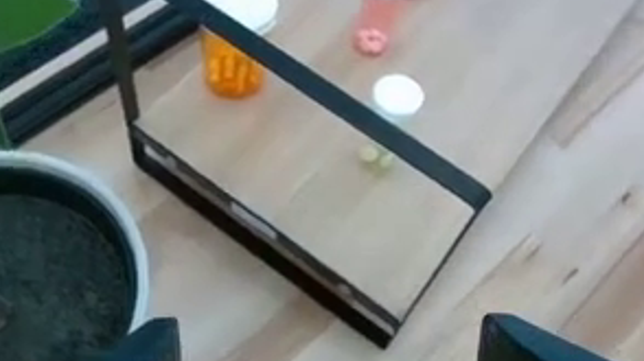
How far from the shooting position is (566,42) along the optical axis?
508 millimetres

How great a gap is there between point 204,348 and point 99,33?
246 millimetres

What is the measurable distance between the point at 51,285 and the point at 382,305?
177 mm

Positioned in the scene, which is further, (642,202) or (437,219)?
(642,202)

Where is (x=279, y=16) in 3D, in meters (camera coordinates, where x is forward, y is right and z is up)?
(0.485, -0.030, 0.110)

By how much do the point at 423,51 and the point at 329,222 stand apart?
5.84 inches

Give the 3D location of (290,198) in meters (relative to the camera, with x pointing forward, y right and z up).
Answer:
(0.414, -0.019, -0.011)

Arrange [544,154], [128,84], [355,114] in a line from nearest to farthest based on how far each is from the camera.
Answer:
[355,114], [128,84], [544,154]

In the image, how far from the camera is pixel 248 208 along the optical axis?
40.8 cm

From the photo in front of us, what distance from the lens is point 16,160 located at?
11.88 inches

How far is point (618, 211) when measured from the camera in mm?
495

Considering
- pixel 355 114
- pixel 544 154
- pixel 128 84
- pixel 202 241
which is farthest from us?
pixel 544 154

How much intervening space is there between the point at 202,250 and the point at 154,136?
0.251ft

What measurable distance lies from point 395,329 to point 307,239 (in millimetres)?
70

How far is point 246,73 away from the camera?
0.442 metres

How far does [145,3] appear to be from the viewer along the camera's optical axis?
1.717 feet

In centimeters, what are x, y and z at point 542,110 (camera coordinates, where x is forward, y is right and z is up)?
(47.5, 14.1, 4.5)

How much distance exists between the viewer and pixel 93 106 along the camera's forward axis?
482 mm

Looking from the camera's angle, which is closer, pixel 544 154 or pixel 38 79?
pixel 38 79

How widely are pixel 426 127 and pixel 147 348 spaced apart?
38.0cm

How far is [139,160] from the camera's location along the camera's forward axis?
1.487 ft

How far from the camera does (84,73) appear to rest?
48.4 cm

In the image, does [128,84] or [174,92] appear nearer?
[128,84]
